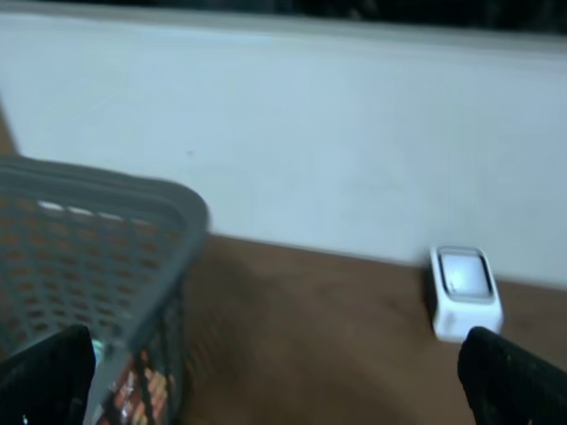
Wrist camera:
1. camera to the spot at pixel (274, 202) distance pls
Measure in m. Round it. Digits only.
0.68
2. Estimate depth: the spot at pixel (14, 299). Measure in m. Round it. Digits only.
0.46
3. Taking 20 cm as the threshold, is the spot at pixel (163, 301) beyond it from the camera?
yes
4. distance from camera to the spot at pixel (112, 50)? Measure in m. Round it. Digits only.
0.58
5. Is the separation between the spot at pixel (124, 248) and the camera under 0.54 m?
yes
